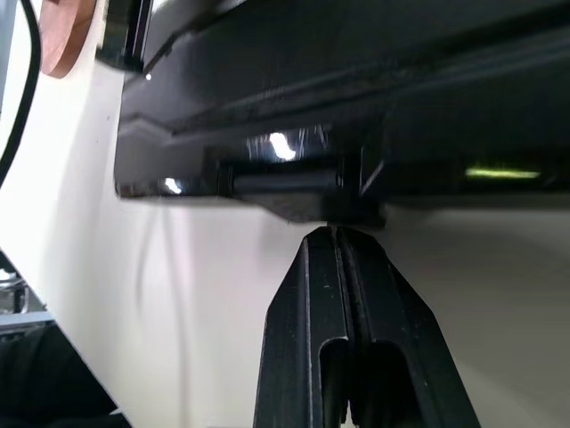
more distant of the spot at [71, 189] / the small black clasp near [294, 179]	spot at [71, 189]
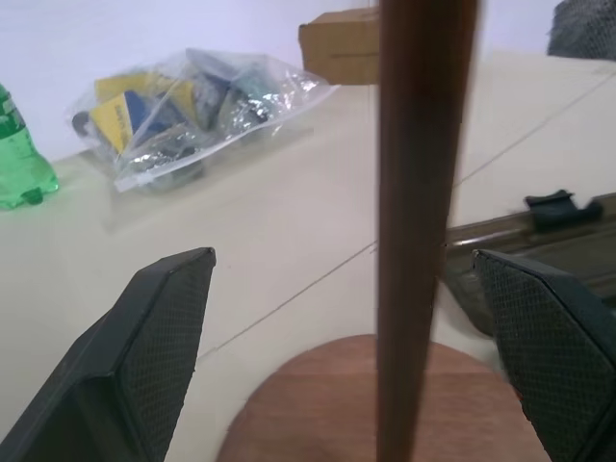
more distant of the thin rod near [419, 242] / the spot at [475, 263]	spot at [475, 263]
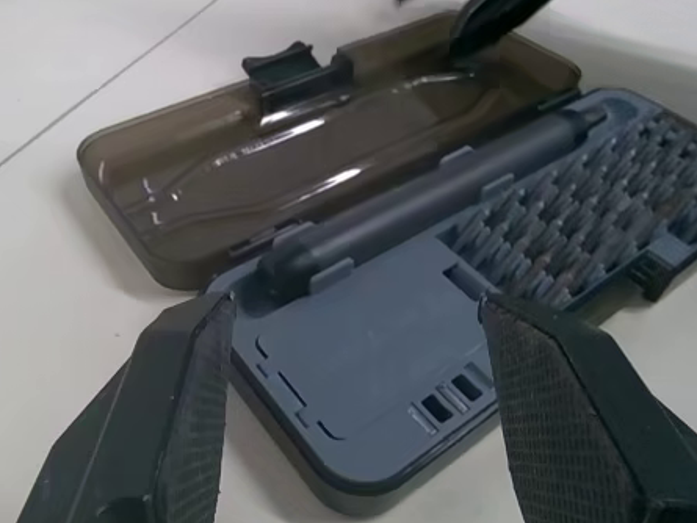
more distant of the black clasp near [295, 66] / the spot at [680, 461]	black clasp near [295, 66]
